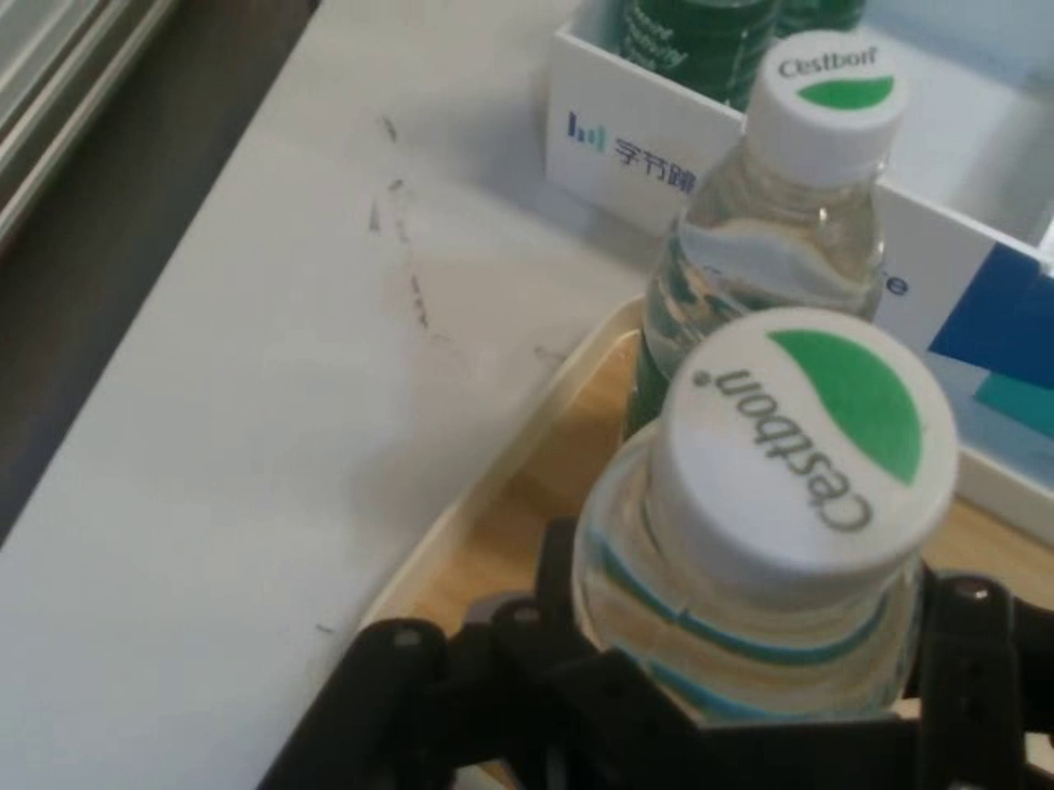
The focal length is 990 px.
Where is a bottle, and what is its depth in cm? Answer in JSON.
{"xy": [778, 229], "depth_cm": 23.0}
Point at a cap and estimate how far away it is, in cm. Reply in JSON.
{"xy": [829, 99], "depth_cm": 21.1}
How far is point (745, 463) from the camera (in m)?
0.116
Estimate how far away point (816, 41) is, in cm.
22.0
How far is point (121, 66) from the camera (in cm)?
54.2
